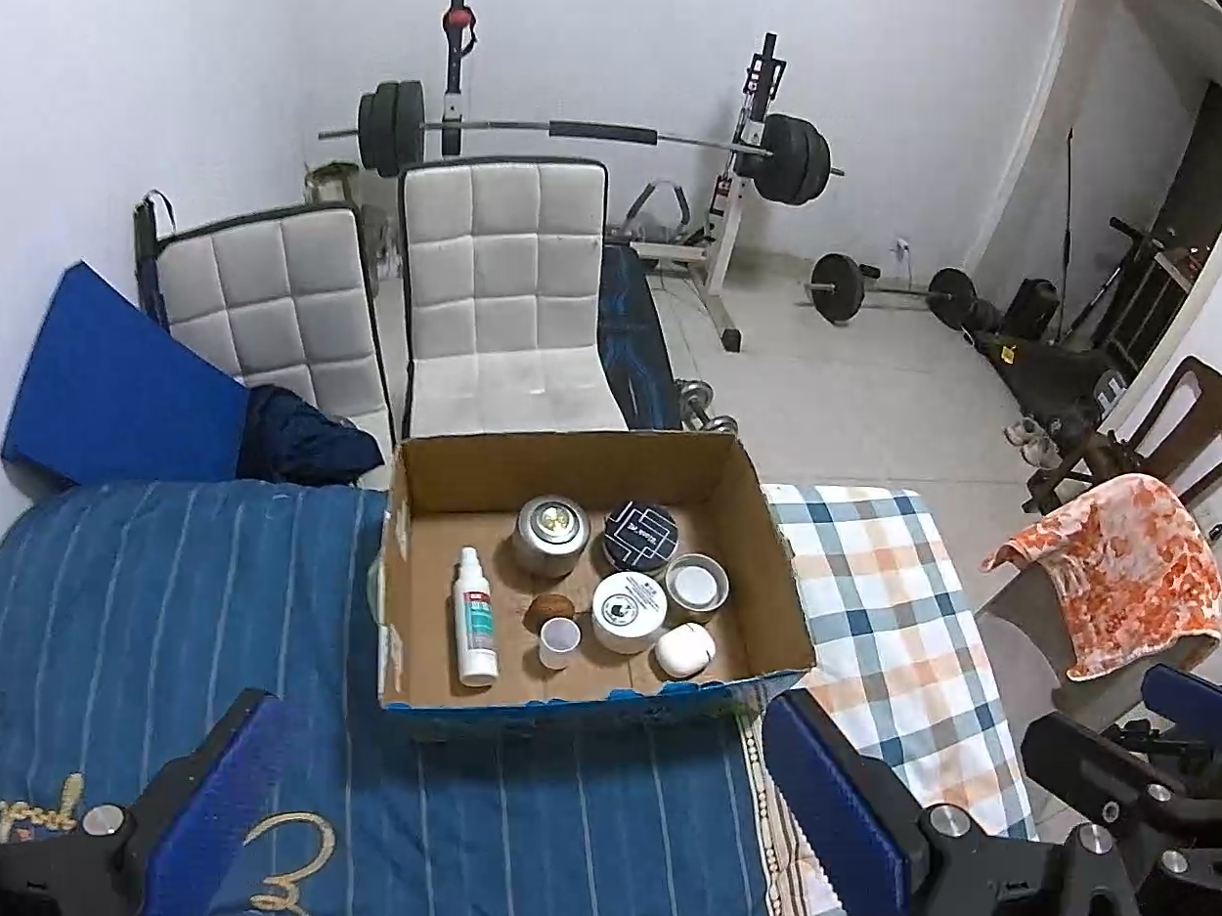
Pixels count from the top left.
Is it the dark round tin near 641,534 or the blue cushion near 118,385 that's farther from the camera?
Answer:
the blue cushion
What's the actual width across the white jar near 629,610?
Answer:
6.6 cm
What's the depth to the lidded pot near 695,586?
Answer:
54.0 cm
I'd like to know the distance between the lidded pot near 695,586 and the silver tin near 550,532.
Answer:
14.5 cm
Give me the range from the camera to the silver tin near 550,532.
Answer:
54.2 cm
Measure how far the white earbud case near 682,651 and the small white cup near 560,641 are from each other.
Answer:
10.9 cm
